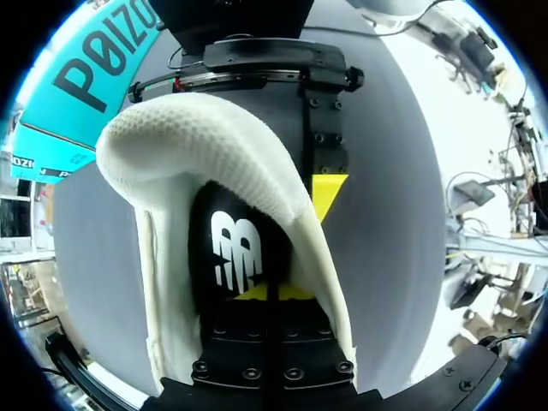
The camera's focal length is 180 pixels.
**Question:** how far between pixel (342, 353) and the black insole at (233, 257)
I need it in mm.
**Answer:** 81

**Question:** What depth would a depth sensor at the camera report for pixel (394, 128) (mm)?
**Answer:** 137

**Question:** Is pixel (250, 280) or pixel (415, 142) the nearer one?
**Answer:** pixel (250, 280)

